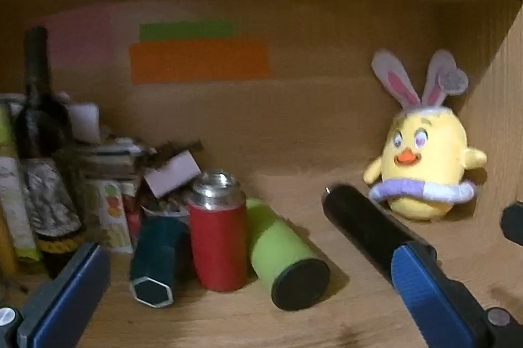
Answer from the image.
Which half of the picture (right or left) would you mask so that the yellow plush chick disappears? Right.
Which of the yellow plush chick or the dark wine bottle near (x=42, y=121) could the wrist camera touch with a shorter straight move? The dark wine bottle.
If the robot clears objects from right to left in the image, which does it pick first, the dark wine bottle near (x=42, y=121) or the yellow plush chick? The yellow plush chick.
To wedge a folded napkin into the gap between the red flask and the dark wine bottle near (x=42, y=121), which side of the dark wine bottle near (x=42, y=121) should it go against, from the camera's view: left or right? Right.
Pulled directly away from the camera, would the dark wine bottle near (x=42, y=121) lead the way ahead of the yellow plush chick? No.
